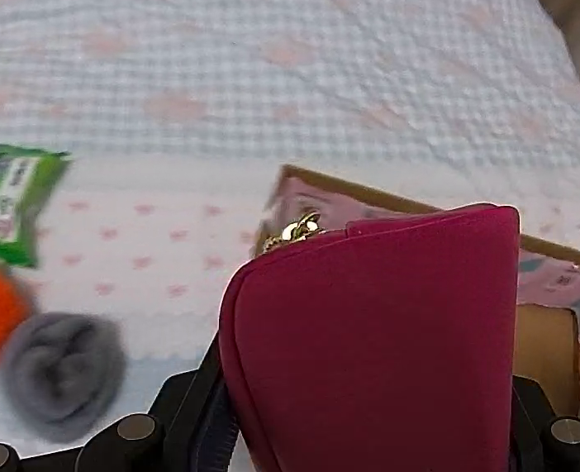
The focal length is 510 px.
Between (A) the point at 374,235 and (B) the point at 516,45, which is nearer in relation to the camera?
(A) the point at 374,235

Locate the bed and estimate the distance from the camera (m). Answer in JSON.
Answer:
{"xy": [206, 29], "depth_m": 0.525}

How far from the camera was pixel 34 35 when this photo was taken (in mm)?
488

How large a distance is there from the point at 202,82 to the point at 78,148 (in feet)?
0.47

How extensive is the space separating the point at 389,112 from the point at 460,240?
47.8 cm

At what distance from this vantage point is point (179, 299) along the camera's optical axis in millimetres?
410

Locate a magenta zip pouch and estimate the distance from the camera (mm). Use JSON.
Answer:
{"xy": [387, 409], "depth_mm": 83}

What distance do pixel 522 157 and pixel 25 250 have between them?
524mm

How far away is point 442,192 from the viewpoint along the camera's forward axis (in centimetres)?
50.3

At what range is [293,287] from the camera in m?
0.09

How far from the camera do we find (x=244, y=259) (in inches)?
17.09

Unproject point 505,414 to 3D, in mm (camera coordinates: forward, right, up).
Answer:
(78, 36, -31)

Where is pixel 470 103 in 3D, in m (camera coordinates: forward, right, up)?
(0.563, 0.210, 0.156)

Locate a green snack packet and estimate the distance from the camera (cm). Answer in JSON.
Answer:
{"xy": [11, 202], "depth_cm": 37.3}

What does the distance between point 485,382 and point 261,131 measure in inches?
17.27

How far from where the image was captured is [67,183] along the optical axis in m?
0.43

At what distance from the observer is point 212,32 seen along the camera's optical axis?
52.6 cm

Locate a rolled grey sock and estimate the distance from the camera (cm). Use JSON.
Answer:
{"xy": [61, 372], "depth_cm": 30.7}

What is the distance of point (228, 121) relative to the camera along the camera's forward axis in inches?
19.36

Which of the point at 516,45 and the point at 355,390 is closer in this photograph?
the point at 355,390

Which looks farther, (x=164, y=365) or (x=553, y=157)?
(x=553, y=157)
